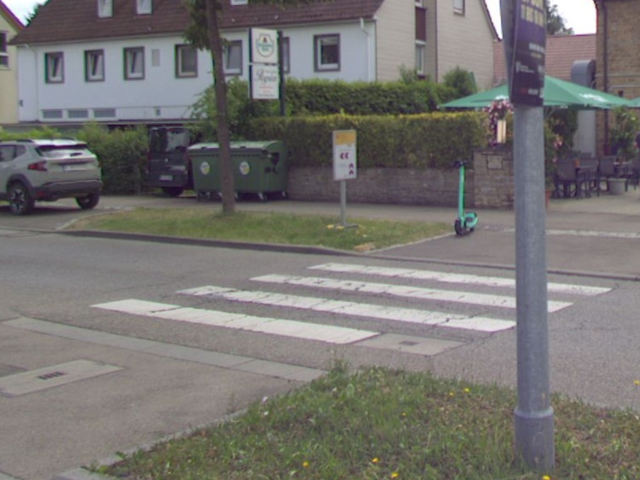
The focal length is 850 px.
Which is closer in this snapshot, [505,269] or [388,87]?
[505,269]

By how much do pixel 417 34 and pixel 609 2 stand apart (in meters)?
8.88

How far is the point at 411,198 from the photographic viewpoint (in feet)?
63.2

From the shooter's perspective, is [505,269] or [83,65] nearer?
[505,269]

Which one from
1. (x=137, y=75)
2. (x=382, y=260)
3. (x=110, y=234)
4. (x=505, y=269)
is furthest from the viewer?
(x=137, y=75)

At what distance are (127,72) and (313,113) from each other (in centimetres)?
1794

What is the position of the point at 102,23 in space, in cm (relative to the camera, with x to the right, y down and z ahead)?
(-997, -990, 4183)

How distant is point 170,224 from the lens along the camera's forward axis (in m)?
16.1

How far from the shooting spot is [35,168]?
20.0 metres

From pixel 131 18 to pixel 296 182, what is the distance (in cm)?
2253

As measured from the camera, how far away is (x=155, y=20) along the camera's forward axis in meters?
39.6

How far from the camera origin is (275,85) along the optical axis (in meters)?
22.0

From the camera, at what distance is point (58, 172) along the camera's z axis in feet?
66.6

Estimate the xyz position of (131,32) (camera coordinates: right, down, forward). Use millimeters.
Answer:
(-8215, -8996, 39576)

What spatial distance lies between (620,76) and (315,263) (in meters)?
21.6

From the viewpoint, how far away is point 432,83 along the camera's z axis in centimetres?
2924

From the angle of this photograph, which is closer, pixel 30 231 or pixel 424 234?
pixel 424 234

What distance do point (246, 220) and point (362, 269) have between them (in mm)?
5674

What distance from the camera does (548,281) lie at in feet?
30.4

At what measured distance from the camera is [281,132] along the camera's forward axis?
857 inches

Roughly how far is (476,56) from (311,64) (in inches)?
340

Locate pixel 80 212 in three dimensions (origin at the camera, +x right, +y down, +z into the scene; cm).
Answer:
(-517, -64, 2040)

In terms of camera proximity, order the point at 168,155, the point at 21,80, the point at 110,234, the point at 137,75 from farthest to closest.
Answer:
the point at 21,80, the point at 137,75, the point at 168,155, the point at 110,234
